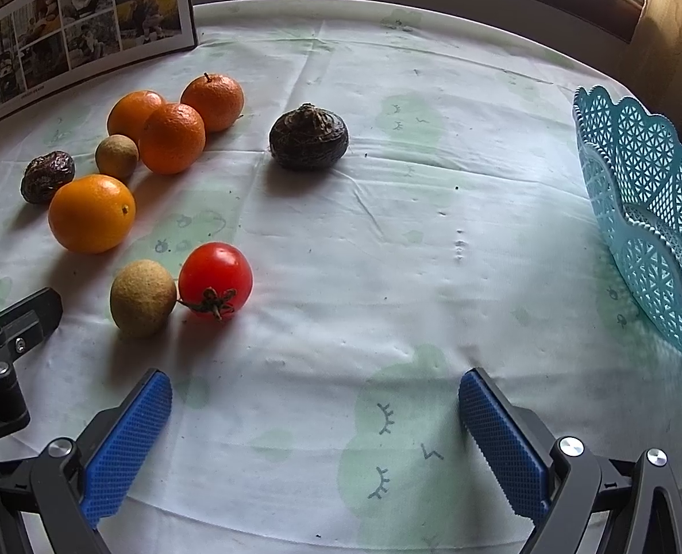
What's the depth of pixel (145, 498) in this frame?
~86 mm

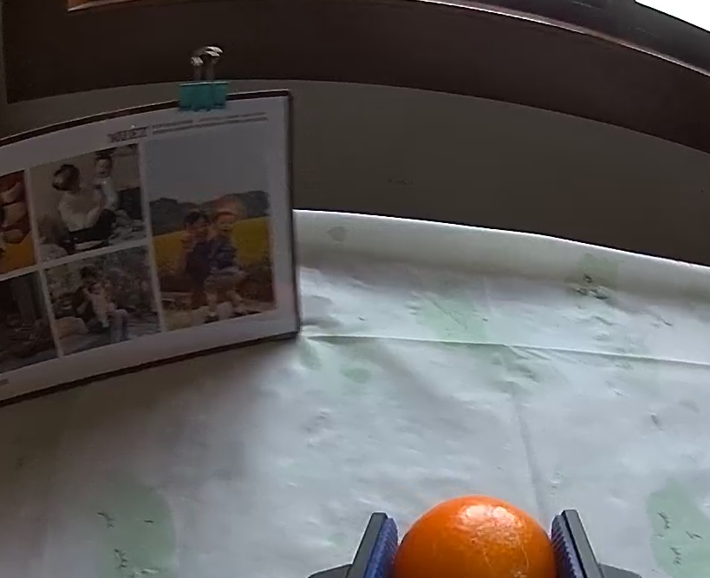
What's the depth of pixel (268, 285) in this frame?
~311 mm

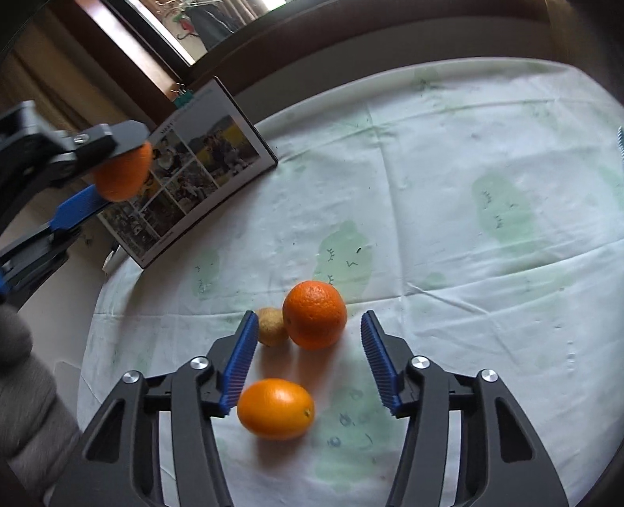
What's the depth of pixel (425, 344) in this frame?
~113 mm

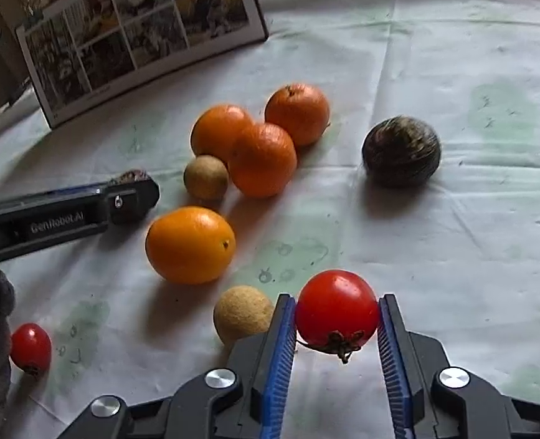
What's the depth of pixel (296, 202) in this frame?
~202 mm

